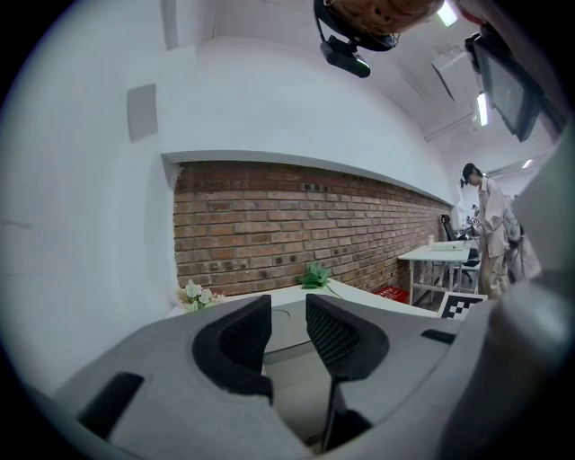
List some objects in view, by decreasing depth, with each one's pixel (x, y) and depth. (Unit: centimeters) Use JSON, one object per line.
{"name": "red plastic crate", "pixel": [393, 293], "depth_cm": 79.1}
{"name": "green leafy plant", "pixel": [315, 276], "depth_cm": 63.7}
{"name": "white table", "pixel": [288, 295], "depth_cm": 57.5}
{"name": "white flower bouquet", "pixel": [192, 297], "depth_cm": 41.5}

